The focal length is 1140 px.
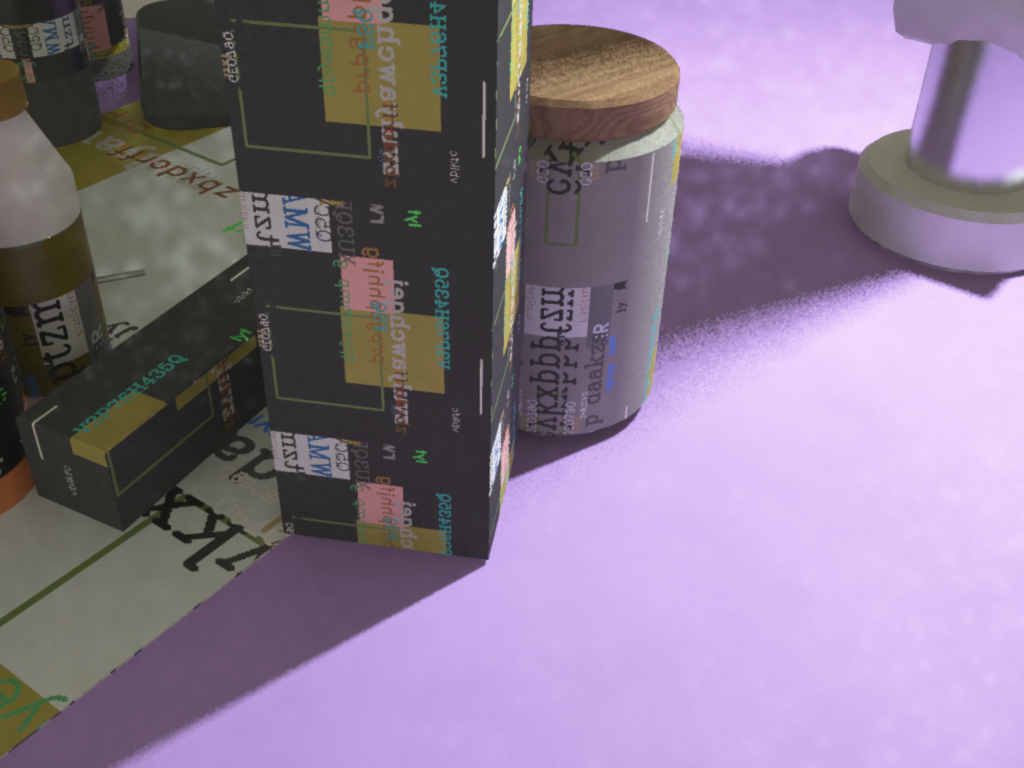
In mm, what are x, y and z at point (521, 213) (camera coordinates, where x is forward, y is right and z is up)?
(389, 3, 58)

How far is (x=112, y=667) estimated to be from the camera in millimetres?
367

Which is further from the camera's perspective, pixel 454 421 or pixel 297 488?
pixel 297 488

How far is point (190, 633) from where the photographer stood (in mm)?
381

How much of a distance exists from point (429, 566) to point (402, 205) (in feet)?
0.461

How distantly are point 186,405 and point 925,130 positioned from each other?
38.9 centimetres

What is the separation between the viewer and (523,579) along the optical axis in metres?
0.404

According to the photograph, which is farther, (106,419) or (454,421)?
(106,419)

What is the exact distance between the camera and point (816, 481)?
1.477 ft

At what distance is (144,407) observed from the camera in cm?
41.4

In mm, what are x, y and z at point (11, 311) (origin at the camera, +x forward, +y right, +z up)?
(431, -188, 27)

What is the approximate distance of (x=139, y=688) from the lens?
36.2cm

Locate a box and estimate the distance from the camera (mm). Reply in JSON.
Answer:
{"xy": [150, 406], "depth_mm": 414}

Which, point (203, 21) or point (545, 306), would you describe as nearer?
point (545, 306)

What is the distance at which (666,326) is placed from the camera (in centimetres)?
53.6

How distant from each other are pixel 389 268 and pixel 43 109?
1.344ft

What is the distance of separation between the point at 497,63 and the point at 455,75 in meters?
0.012

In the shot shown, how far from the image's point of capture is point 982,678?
14.71 inches
